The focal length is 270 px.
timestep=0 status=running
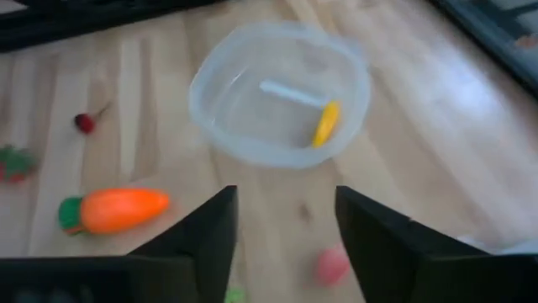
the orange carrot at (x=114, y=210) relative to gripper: Left: 14.3 centimetres, down: 7.3 centimetres and forward: 10.3 centimetres.
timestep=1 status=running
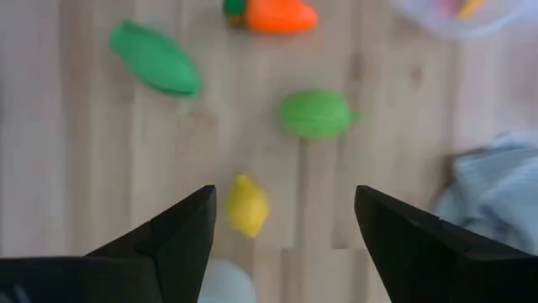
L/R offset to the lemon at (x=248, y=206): Left: 3.2 centimetres.
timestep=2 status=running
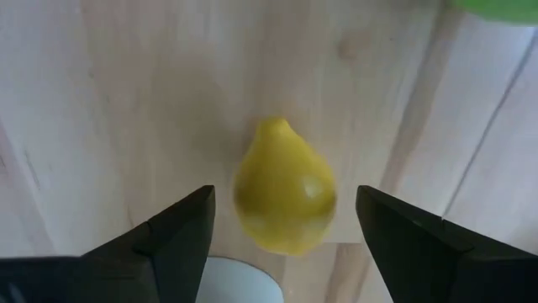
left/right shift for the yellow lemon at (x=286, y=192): Left: 0.4 centimetres.
